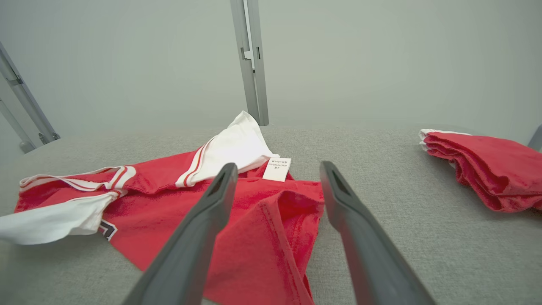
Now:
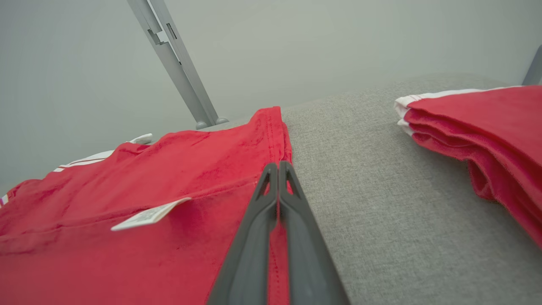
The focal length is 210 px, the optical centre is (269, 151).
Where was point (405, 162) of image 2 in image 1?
[420, 164]
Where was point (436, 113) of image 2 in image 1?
[442, 138]
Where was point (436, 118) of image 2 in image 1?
[442, 141]
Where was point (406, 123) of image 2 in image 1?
[424, 143]
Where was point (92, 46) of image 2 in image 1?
[194, 48]
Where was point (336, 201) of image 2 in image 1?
[379, 173]
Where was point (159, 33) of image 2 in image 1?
[246, 51]
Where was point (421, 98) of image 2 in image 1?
[435, 131]
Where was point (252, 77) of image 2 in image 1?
[305, 99]
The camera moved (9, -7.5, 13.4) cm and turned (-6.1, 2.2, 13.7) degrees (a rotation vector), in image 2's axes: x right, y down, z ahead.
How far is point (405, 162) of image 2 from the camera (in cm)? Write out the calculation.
In image 1: (420, 164)
Lens distortion: small
Without the rotation = (420, 164) rotated by (6.1, -2.2, -13.7) degrees = (405, 107)
Disparity in y = 107 - 162 = -55 px
Pixels from centre = 107 - 151 = -44 px
Depth = (focal length * move down - pixels from centre * move ahead) / disparity = (210 * (-7.5) - (-44) * 13.4) / (-55) = (-1575 - (-589.6)) / (-55) = -985.4 / (-55) = 17.9 cm
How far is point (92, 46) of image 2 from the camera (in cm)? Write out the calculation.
In image 1: (194, 48)
Lens distortion: too large to triangulate
Depth by eye: about 51.3 cm
